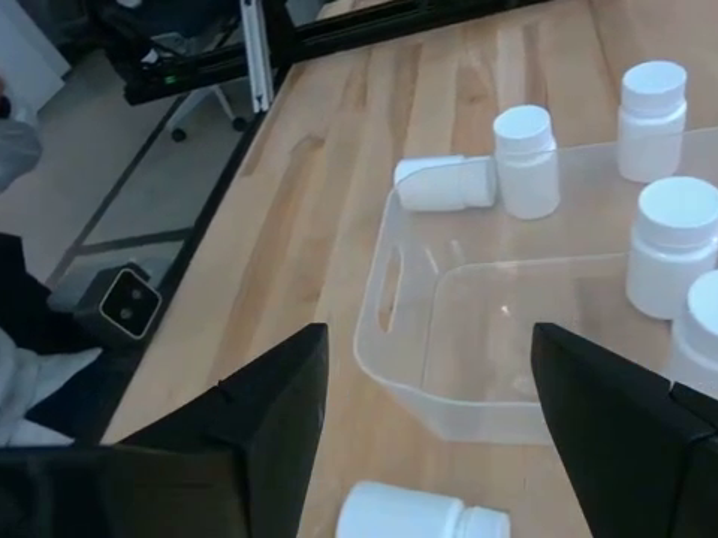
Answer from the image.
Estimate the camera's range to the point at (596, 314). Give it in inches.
The camera is 10.8 in from the point at (596, 314).
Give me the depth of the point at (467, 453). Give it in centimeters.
About 25.2 cm from the camera.
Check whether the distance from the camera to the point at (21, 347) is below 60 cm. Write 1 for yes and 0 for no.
0
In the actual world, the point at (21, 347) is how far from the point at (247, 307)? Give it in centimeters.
Approximately 76.1 cm.
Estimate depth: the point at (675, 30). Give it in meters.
Somewhere near 0.425 m.
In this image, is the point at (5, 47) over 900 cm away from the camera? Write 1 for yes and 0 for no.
0
